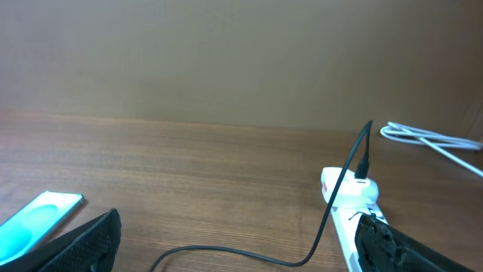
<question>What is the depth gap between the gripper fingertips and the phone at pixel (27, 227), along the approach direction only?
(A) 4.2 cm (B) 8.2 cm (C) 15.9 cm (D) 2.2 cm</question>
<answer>C</answer>
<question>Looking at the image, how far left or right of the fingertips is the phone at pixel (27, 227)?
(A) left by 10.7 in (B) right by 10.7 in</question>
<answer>A</answer>
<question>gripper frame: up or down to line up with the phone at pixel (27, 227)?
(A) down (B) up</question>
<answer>A</answer>
